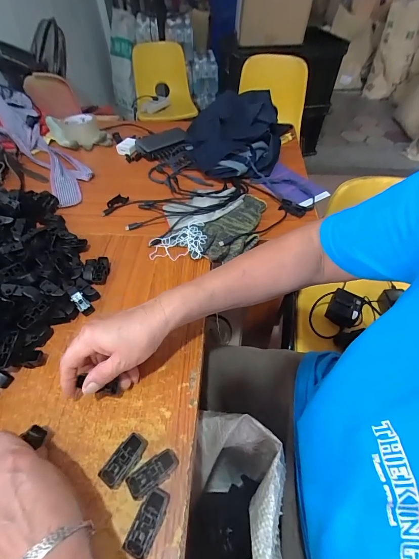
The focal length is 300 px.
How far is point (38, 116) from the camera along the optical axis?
0.801 metres

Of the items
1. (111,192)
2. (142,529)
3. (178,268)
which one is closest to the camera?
(142,529)

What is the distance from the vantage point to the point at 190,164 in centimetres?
69.5

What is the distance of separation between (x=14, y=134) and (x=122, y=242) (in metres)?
0.482

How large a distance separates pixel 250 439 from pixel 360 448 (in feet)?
0.564

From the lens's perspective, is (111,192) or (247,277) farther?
(111,192)

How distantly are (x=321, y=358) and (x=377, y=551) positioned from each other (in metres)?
0.289

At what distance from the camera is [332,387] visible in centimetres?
31.0

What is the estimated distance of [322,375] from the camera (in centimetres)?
44.6

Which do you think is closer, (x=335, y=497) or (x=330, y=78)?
(x=335, y=497)

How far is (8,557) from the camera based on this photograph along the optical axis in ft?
0.704

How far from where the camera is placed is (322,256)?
0.374 meters

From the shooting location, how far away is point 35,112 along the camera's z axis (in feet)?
2.647

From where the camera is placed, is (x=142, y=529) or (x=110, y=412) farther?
(x=110, y=412)

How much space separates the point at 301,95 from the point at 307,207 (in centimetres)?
144.1

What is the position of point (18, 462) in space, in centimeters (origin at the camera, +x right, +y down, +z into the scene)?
(-15.8, 15.1, 24.7)

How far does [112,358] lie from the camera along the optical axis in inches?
12.48

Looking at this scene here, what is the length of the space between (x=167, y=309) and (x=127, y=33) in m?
2.764

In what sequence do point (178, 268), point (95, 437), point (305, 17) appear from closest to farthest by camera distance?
1. point (95, 437)
2. point (178, 268)
3. point (305, 17)

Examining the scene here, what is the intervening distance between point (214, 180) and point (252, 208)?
0.474 ft

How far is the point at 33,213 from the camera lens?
0.557m

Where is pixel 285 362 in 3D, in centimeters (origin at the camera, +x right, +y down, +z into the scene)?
(12.5, 13.6, 49.3)

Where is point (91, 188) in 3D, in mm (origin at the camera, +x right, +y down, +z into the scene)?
(-255, -198, 646)
